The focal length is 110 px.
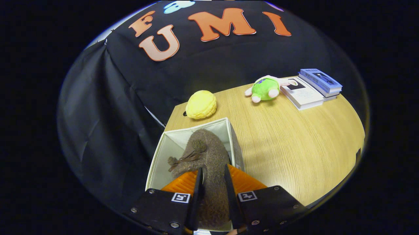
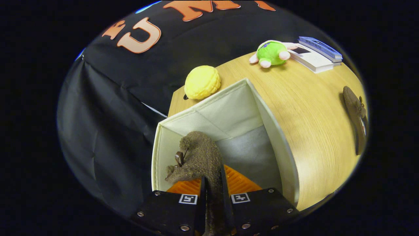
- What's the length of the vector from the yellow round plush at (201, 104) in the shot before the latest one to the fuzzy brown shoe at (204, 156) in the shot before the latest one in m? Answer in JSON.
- {"estimate_m": 0.367}
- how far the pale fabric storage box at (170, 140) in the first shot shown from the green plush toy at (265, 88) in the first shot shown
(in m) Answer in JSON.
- {"estimate_m": 0.415}
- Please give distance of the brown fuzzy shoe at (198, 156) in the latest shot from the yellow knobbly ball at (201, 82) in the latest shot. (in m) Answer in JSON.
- {"estimate_m": 0.307}
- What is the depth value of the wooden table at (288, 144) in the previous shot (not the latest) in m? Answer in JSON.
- {"estimate_m": 0.281}
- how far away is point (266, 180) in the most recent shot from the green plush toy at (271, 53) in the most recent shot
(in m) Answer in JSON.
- {"estimate_m": 0.432}
